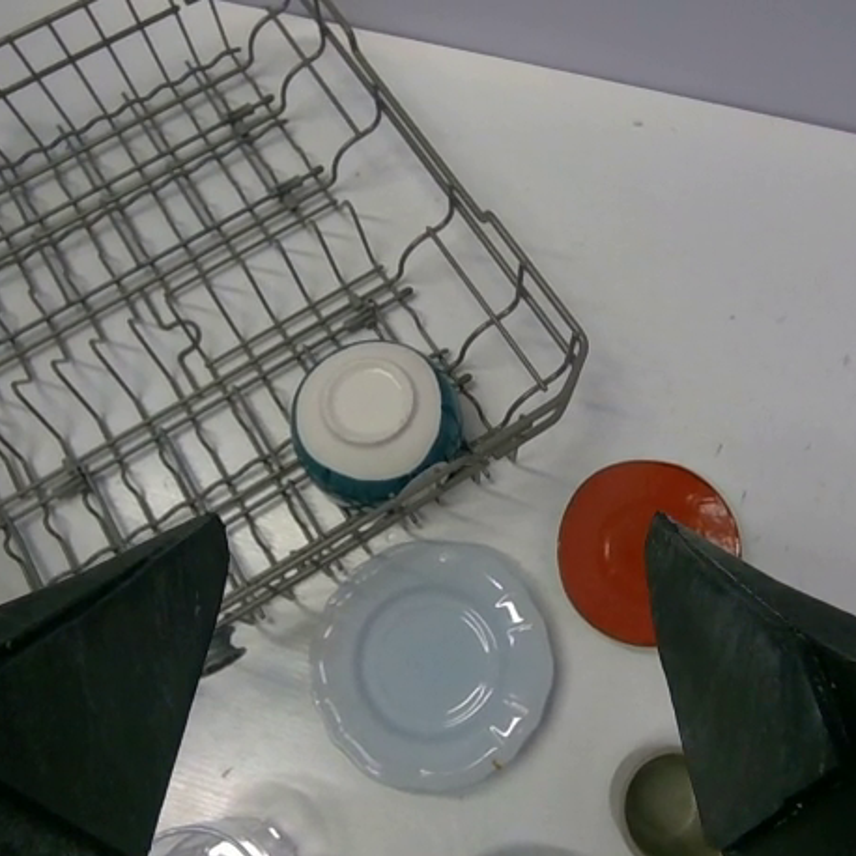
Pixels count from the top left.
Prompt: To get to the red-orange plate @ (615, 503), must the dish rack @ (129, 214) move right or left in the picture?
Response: right

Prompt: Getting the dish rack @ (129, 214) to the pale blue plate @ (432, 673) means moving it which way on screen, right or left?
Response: right

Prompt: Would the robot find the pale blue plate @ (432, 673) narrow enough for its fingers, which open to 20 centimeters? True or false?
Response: true

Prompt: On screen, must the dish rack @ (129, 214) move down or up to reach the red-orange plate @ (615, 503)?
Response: down

